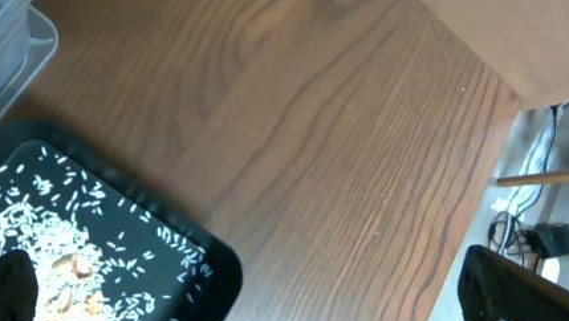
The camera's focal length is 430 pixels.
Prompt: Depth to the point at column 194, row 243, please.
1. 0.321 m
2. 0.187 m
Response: 1

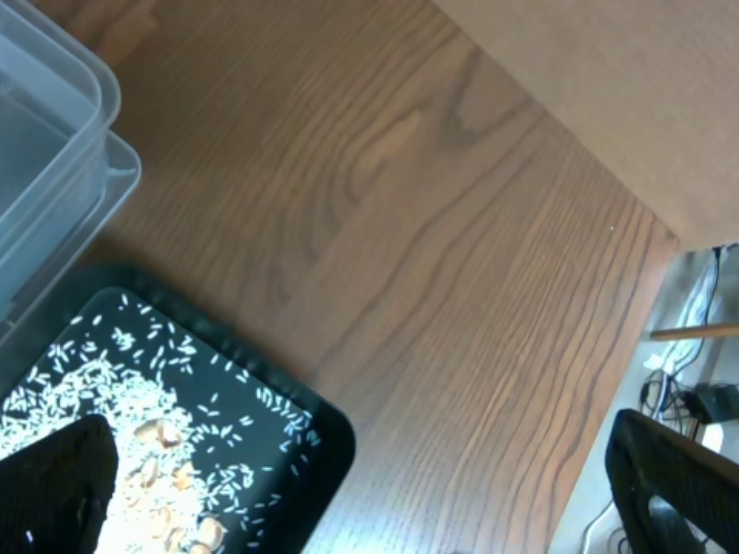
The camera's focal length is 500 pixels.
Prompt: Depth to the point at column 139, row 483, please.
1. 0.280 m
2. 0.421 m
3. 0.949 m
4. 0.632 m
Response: 1

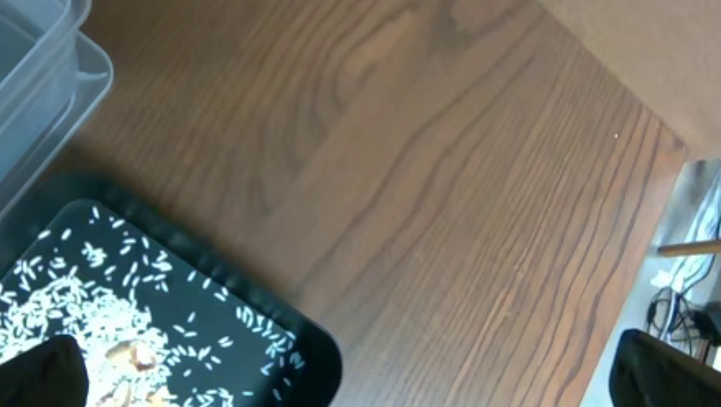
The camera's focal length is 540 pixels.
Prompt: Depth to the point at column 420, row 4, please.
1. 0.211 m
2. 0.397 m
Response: 2

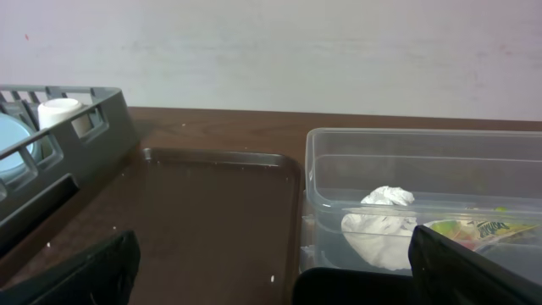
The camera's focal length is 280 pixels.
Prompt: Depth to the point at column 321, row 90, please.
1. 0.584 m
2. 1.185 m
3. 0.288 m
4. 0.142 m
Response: 1

